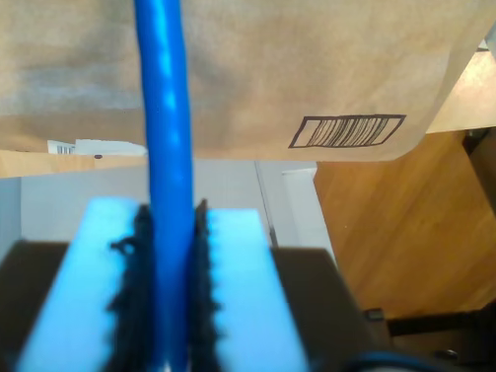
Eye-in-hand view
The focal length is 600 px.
Q: Roughly how long would you say the barcode at (343, 130) is? (Unit: inches)
A: Roughly 2.7 inches at its longest.
